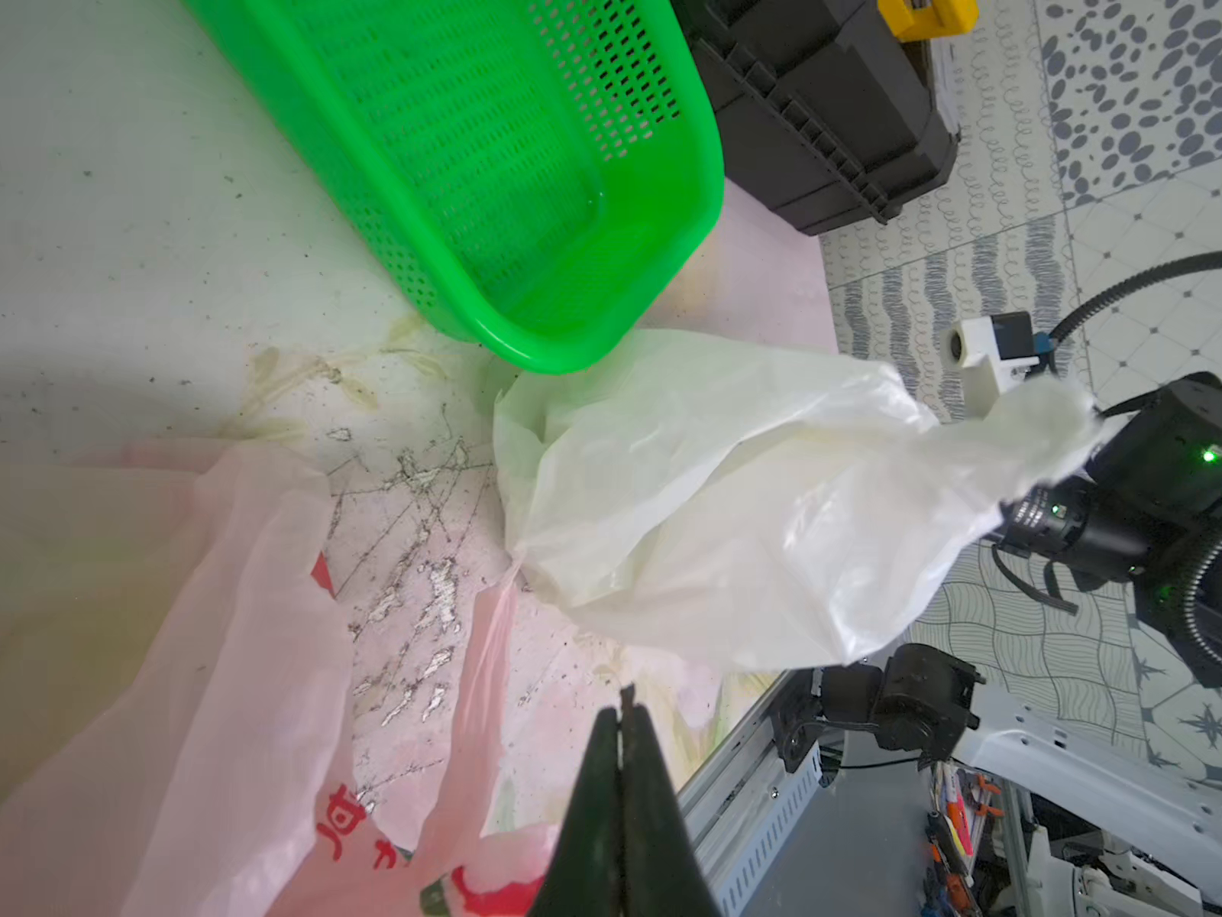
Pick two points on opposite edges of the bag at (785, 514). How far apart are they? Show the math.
Actual size ≈ 14.5 cm
Opposite edges: (766, 670), (805, 352)
Size in pixels = √((805 − 766)² + (670 − 352)²) = 320 px
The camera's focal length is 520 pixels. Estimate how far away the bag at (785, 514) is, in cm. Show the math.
Depth = focal length × actual size / size in pixels = 520 × 14.5 / 320 = 23.6 cm
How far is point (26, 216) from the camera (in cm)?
19.7
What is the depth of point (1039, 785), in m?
0.436
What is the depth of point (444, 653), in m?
0.295
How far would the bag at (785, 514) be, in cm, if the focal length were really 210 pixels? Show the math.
Depth = focal length × actual size / size in pixels = 210 × 14.5 / 320 = 9.5 cm
